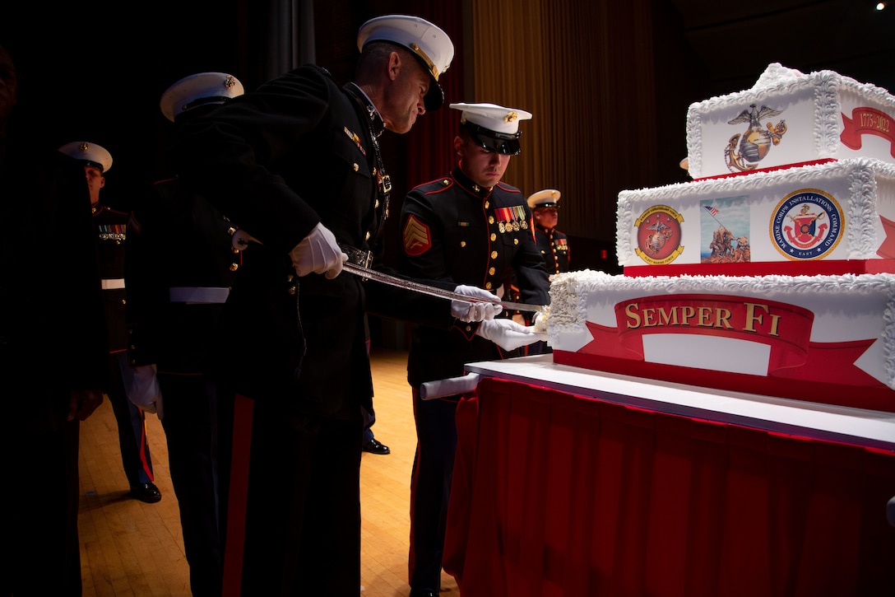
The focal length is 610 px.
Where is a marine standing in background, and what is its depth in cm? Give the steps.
Position in the image: (115, 321)
Opposite edges: (91, 143), (142, 501)
Span in pixels = sqrt((142 - 91)**2 + (501 - 143)**2) = 362 px
Real span ~ 190.8 cm
Depth = focal length * real span / span in pixels = 610 * 190.8 / 362 = 321.5 cm
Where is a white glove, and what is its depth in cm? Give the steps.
Position in the image: (509, 333)
Opposite edges: (476, 330), (546, 339)
Span in pixels = sqrt((546 - 476)**2 + (339 - 330)**2) = 71 px
Real span ~ 23.3 cm
Depth = focal length * real span / span in pixels = 610 * 23.3 / 71 = 200.2 cm
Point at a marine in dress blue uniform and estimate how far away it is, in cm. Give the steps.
Position in the image: (475, 258)
Opposite edges: (415, 595), (493, 104)
Span in pixels = sqrt((493 - 415)**2 + (595 - 104)**2) = 497 px
Real span ~ 178.8 cm
Depth = focal length * real span / span in pixels = 610 * 178.8 / 497 = 219.5 cm
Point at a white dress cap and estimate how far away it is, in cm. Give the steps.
Position in the image: (416, 44)
Opposite edges: (376, 17), (444, 71)
Span in pixels = sqrt((444 - 376)**2 + (71 - 17)**2) = 87 px
Real span ~ 23.1 cm
Depth = focal length * real span / span in pixels = 610 * 23.1 / 87 = 162.0 cm
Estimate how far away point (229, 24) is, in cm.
419.5
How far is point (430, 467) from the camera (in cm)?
210.2
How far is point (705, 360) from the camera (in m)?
1.56
